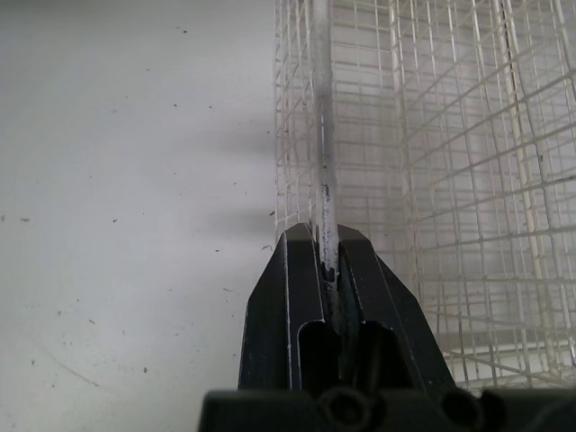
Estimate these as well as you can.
> Tell me the distance from the camera to the point at column 27, row 280. [mm]
approximately 143mm
> How much is the distance from the point at column 113, row 320 to the point at column 201, row 55 (mm)?
approximately 131mm
> Which one is more in the foreground, the point at column 113, row 320 or the point at column 201, row 55?
the point at column 113, row 320
